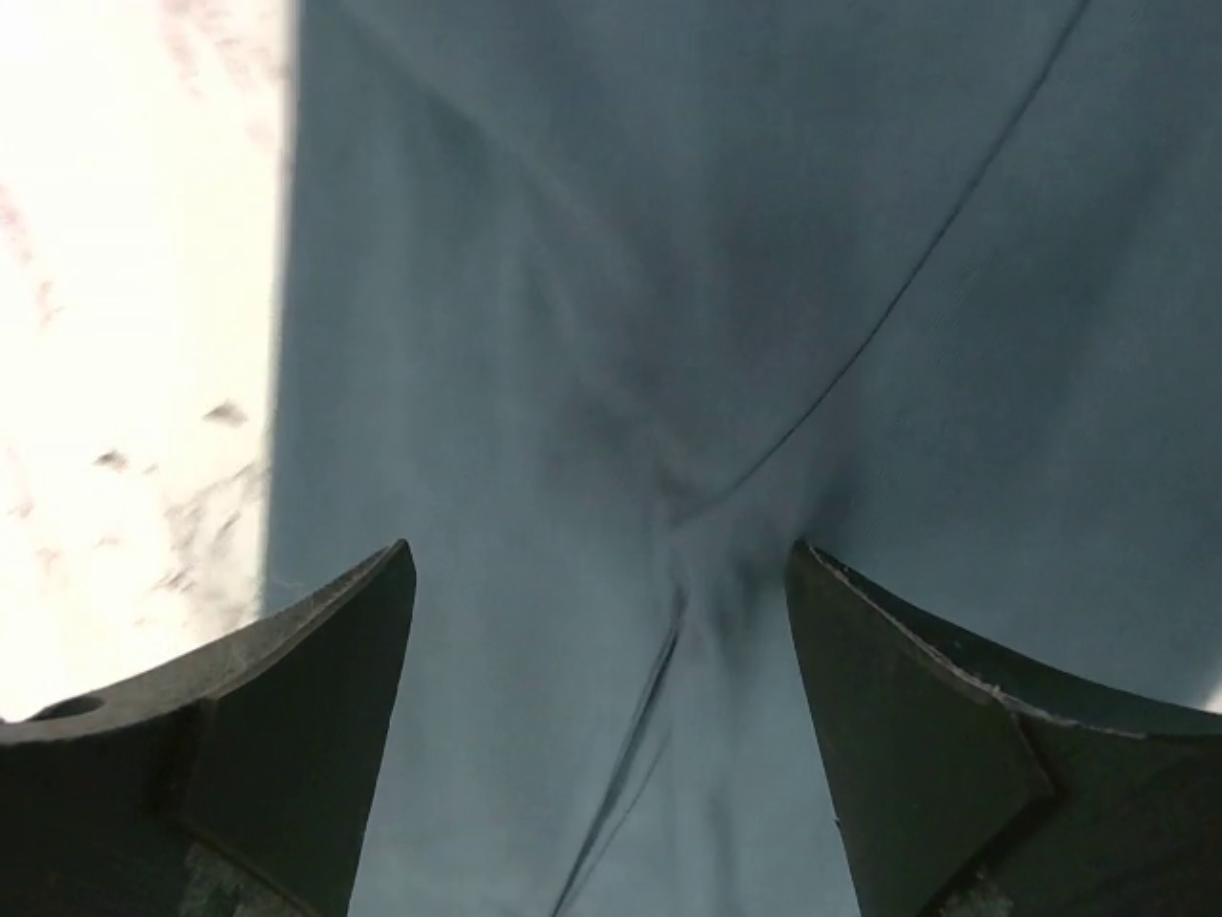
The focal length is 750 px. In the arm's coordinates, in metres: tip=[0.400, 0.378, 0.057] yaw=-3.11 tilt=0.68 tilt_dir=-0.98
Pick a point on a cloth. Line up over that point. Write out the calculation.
Cloth: at (673, 287)
Where the gripper would land: (656, 506)
Gap right in the image: about 0.004 m
Gap up in the image: about 0.052 m
Image right, in the arm's axes = (cos(yaw), sin(yaw)) = (cos(-3.11), sin(-3.11)) = (-1.000, -0.032)
Image up, in the arm's axes = (-sin(yaw), cos(yaw)) = (0.032, -1.000)
Move = gap right * image right + gap up * image up = 0.004 * (-1.000, -0.032) + 0.052 * (0.032, -1.000) = (-0.002, -0.052) m
Target = tip + move = (0.400, 0.378) + (-0.002, -0.052) = (0.398, 0.326) m
Length of the move = sqrt((-0.002)^2 + (-0.052)^2) = 0.052 m
Lined up already (within 0.02 m)? 0.052 >= 0.02, so no
